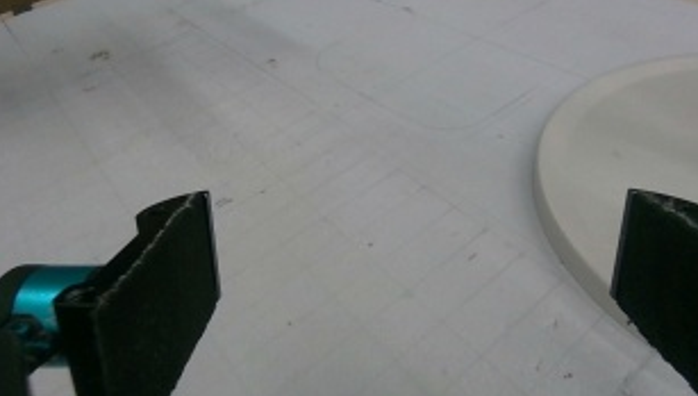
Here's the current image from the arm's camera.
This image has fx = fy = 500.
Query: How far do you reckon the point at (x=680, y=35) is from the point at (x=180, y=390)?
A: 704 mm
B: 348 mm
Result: B
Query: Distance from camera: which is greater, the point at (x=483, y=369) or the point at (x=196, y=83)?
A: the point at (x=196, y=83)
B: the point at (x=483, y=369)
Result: A
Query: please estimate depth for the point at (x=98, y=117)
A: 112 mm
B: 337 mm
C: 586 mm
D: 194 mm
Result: B
